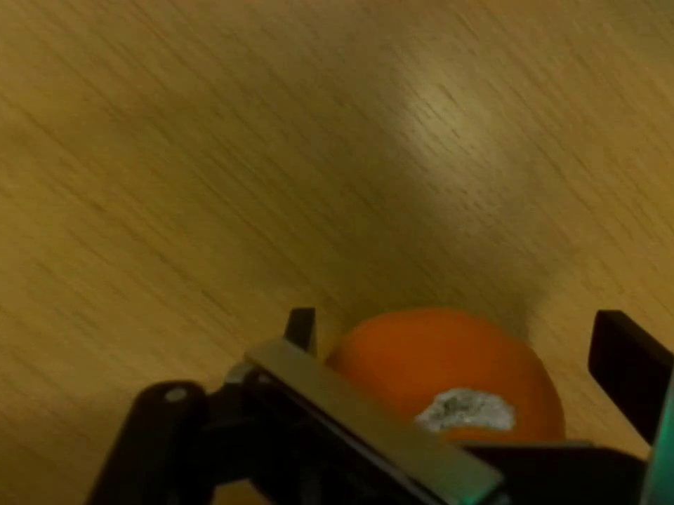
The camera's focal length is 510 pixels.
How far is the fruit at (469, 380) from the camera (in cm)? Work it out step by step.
Real size ≈ 6.2 cm
Edge pixels: (353, 329), (565, 422)
Size in the image = √((565 − 353)² + (422 − 329)²) = 232 px
Depth = focal length × real size ÷ size in the image = 510 × 6.2 ÷ 232 = 13.6 cm
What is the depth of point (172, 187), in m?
0.165
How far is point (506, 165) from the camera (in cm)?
18.1
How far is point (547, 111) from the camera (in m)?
0.181
